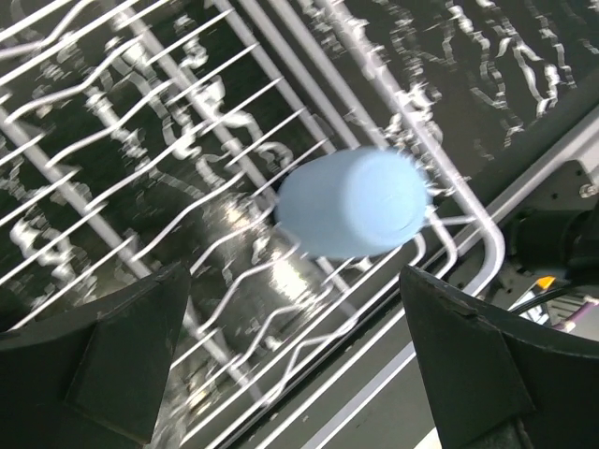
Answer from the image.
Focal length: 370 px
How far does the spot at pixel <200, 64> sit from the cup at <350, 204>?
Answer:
Approximately 191 millimeters.
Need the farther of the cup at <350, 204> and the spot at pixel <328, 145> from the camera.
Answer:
The spot at pixel <328, 145>.
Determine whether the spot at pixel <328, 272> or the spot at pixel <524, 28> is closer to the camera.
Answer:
The spot at pixel <328, 272>.
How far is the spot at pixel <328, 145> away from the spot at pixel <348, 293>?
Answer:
Approximately 130 millimeters.
